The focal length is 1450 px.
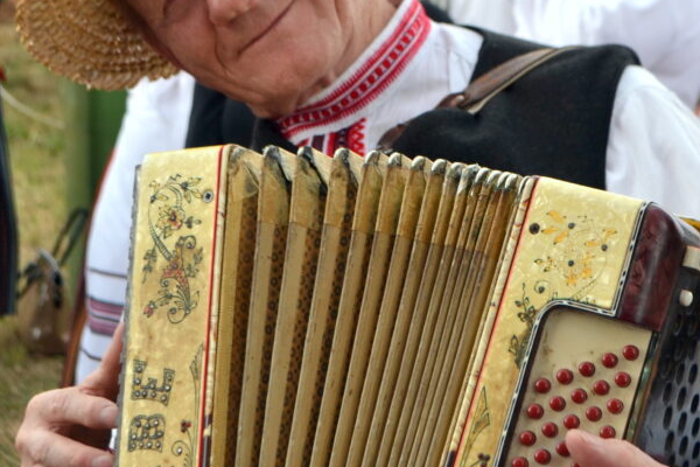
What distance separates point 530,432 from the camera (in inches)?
48.3

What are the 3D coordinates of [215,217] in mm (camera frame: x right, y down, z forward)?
(-125, -15, 1364)

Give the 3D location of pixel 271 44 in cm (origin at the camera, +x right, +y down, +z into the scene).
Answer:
(-10, -23, 177)

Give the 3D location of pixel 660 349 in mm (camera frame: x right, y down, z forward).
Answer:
(262, 98, 1218)

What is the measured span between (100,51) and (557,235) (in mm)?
1003

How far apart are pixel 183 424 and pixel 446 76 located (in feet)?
2.36

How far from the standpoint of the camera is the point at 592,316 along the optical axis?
121cm

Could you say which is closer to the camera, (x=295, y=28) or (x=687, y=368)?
(x=687, y=368)

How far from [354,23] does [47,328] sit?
3918mm

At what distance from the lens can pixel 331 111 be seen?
188 centimetres

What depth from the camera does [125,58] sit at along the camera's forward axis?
2.08 m

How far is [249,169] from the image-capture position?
138cm

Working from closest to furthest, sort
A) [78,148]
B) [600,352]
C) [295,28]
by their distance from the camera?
[600,352] → [295,28] → [78,148]

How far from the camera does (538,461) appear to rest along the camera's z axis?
4.02 ft

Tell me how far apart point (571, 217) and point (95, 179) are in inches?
180

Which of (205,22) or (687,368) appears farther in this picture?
(205,22)

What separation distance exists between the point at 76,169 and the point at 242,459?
448 cm

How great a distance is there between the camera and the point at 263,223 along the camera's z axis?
137 centimetres

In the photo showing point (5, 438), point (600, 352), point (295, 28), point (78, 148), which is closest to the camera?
point (600, 352)

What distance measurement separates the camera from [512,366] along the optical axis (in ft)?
4.05

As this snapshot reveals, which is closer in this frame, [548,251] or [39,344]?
[548,251]

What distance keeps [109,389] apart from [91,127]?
410 cm

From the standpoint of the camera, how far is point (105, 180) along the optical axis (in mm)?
2384
